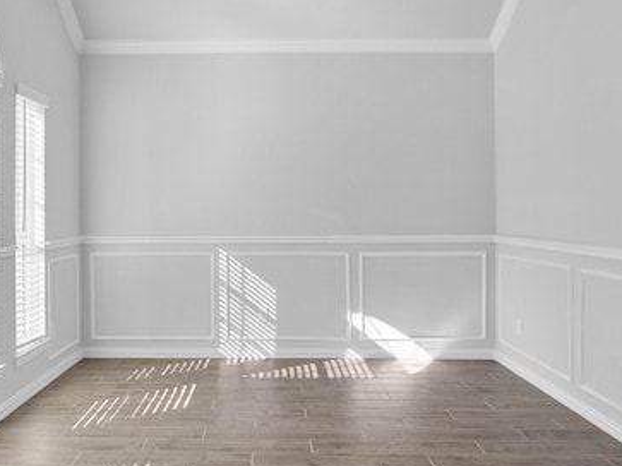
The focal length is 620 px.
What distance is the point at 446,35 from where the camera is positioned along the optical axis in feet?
16.1

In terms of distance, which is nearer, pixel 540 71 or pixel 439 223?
pixel 540 71

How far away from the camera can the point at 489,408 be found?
12.4 ft

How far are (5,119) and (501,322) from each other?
381cm

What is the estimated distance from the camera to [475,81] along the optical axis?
501 cm

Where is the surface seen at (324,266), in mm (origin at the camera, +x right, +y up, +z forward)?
(103, -267, 4971)

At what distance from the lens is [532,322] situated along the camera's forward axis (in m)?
4.35

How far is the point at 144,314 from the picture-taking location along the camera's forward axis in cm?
489

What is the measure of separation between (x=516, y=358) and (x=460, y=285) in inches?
28.0

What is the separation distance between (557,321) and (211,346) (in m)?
2.55

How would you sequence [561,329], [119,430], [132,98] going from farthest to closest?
[132,98]
[561,329]
[119,430]

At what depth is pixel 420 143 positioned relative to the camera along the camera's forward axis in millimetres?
4996

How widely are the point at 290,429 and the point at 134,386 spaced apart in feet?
4.28

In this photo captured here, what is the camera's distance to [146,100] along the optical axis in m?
4.83

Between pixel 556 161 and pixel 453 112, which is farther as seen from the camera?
pixel 453 112

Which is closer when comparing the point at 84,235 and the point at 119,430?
the point at 119,430

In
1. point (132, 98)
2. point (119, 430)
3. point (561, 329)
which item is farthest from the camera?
point (132, 98)

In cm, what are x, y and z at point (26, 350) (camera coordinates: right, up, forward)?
(-178, -74, 375)

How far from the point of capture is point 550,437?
10.9 ft

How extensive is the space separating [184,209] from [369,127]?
1624 mm

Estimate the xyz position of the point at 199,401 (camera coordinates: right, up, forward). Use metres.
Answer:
(-0.70, -1.05, 3.80)

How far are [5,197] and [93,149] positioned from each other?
1.45 metres

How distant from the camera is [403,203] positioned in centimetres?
500
